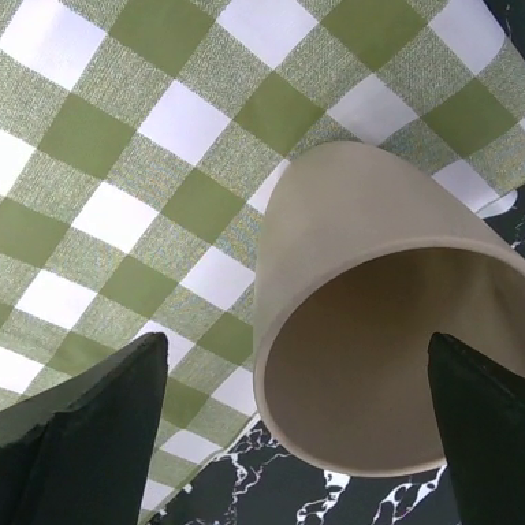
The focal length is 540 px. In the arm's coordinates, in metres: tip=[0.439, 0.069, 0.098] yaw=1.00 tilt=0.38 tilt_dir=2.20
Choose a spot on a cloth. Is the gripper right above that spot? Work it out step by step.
Cloth: at (88, 111)
Spot straight below the gripper: (268, 219)
Error right in the image ≈ -0.063 m
Error up in the image ≈ 0.048 m
Image right, in the arm's axes = (cos(yaw), sin(yaw)) = (cos(1.00), sin(1.00)) = (0.540, 0.841)
Image up, in the arm's axes = (-sin(yaw), cos(yaw)) = (-0.841, 0.540)
Move = error right * image right + error up * image up = -0.063 * (0.540, 0.841) + 0.048 * (-0.841, 0.540) = (-0.074, -0.027) m
Goal = tip + move = (0.439, 0.069) + (-0.074, -0.027) = (0.365, 0.042) m
Length of the move = sqrt((-0.074)^2 + (-0.027)^2) = 0.079 m
Lined up (within 0.02 m)? 0.079 >= 0.02, so no
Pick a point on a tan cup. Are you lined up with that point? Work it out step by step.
Tan cup: at (353, 339)
Spot straight below the gripper: (268, 219)
Error right in the image ≈ 0.025 m
Error up in the image ≈ -0.027 m
Image right, in the arm's axes = (cos(yaw), sin(yaw)) = (cos(1.00), sin(1.00)) = (0.540, 0.841)
Image up, in the arm's axes = (-sin(yaw), cos(yaw)) = (-0.841, 0.540)
Move = error right * image right + error up * image up = 0.025 * (0.540, 0.841) + (-0.027) * (-0.841, 0.540) = (0.036, 0.006) m
Goal = tip + move = (0.439, 0.069) + (0.036, 0.006) = (0.475, 0.075) m
Length of the move = sqrt(0.036^2 + 0.006^2) = 0.036 m
Lined up (within 0.02 m)? 0.036 >= 0.02, so no
